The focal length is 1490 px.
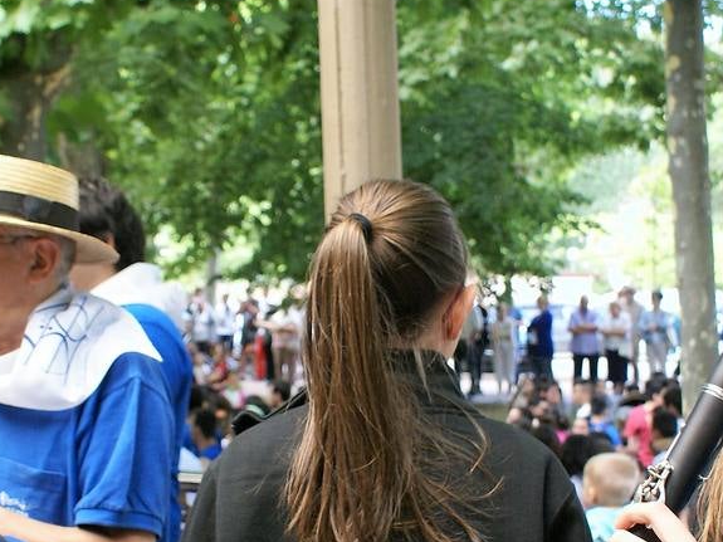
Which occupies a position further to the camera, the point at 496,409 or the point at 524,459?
the point at 496,409

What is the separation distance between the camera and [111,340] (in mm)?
3237

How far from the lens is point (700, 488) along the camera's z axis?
187cm

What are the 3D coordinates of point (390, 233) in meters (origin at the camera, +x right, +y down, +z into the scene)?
(0.05, -0.06, 2.44)

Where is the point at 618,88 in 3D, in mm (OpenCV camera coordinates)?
(2497, -1767, 14781)

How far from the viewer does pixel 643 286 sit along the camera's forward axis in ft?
207

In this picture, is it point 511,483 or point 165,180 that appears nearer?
point 511,483

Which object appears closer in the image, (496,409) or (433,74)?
(433,74)

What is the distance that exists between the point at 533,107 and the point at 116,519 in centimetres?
1508

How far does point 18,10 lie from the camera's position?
21.2 ft

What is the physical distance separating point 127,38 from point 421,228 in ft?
15.3

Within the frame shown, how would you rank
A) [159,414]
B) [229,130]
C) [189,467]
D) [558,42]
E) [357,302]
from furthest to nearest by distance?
[229,130], [558,42], [189,467], [159,414], [357,302]

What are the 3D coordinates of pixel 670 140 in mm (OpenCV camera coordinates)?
(2049, -860, 10035)

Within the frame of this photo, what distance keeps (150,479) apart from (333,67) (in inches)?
40.2

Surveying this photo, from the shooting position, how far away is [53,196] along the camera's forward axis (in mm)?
3348

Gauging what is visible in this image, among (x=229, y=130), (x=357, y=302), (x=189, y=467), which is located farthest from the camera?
(x=229, y=130)

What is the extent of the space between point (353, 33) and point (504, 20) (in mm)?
12588

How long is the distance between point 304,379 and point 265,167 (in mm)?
15462

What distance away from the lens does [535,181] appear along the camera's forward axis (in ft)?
75.9

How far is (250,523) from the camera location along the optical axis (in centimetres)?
239

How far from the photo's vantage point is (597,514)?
5576mm

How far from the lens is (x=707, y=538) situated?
1.82m

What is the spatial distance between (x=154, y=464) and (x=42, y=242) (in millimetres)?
581
